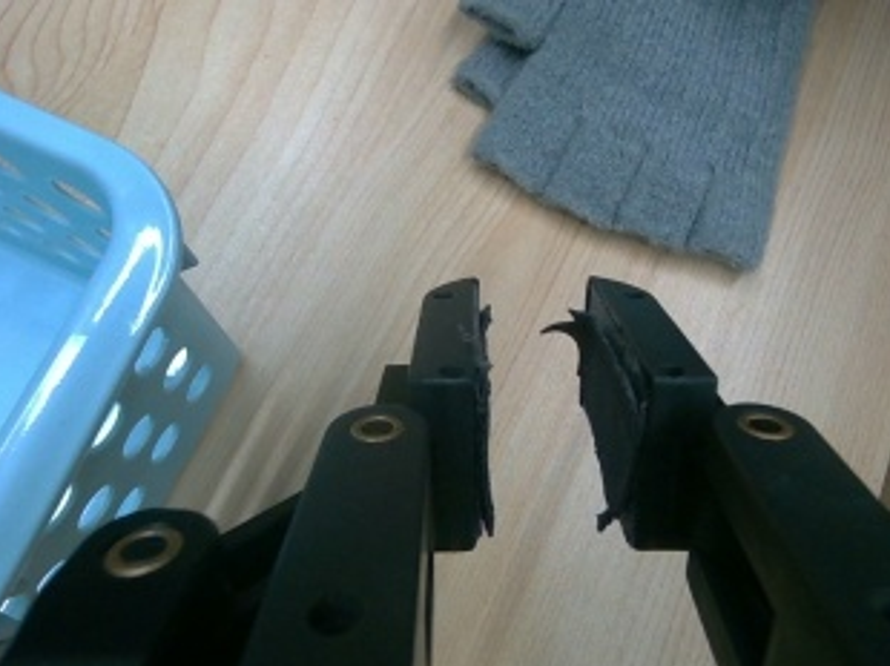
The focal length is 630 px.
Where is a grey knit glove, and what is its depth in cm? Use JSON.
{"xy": [635, 127], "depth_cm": 19.7}
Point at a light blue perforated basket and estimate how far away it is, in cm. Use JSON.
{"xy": [61, 354], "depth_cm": 8.1}
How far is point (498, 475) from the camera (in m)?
0.17
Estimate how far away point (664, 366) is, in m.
0.08
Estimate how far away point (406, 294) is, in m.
0.18
